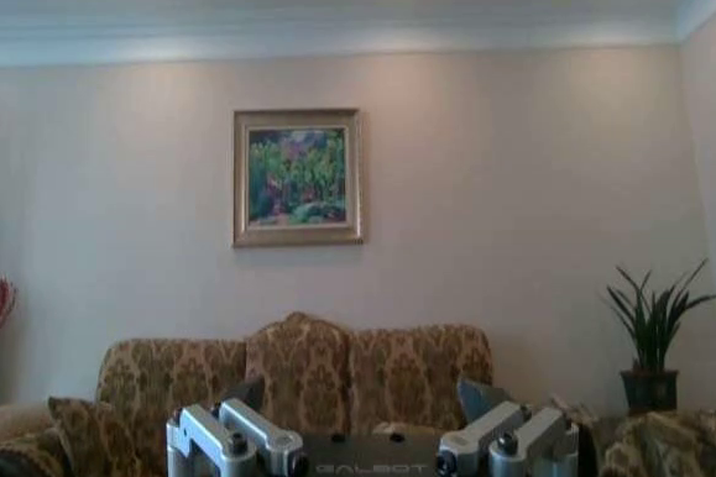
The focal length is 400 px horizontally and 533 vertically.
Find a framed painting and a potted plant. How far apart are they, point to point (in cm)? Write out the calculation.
Framed painting: at (298, 177), depth ≈ 247.0 cm
Potted plant: at (654, 330), depth ≈ 214.7 cm
Gap in the image plane ≈ 205.5 cm
Depth gap = 247.0 - 214.7 = 32.3 cm
Straight-line distance = √(gap in the image plane² + depth gap²) = √(205.5² + 32.3²) = 208.0 cm
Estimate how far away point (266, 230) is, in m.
2.417
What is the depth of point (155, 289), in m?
2.344
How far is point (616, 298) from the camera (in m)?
2.275
